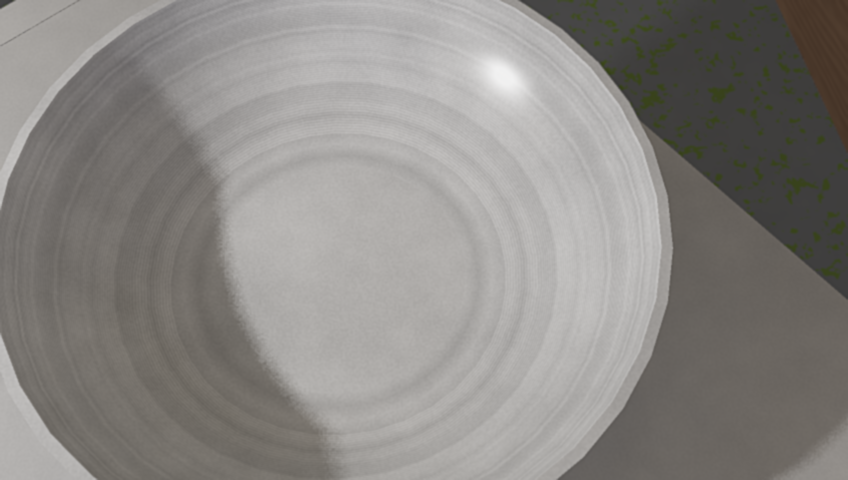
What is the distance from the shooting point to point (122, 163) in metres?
0.302

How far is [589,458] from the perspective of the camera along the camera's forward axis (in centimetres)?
28.1

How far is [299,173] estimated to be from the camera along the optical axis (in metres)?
0.318

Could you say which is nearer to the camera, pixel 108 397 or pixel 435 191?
pixel 108 397

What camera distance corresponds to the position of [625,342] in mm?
260

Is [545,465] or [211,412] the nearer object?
[545,465]

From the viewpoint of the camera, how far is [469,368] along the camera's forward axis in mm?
288

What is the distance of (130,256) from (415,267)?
0.085 m

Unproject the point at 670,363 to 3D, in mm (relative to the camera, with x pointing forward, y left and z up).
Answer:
(294, -72, -36)

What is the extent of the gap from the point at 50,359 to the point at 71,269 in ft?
0.102

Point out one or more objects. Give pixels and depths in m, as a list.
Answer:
- bowl (330, 246): 0.306 m

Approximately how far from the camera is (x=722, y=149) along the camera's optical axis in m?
0.944

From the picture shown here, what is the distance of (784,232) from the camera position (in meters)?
0.903

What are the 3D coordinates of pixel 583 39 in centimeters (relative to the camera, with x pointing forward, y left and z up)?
(100.3, -16.0, 20.1)

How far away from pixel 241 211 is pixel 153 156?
0.103 ft

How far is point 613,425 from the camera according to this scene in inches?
11.22

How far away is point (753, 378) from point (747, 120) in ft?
2.354

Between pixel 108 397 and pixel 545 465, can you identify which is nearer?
pixel 545 465
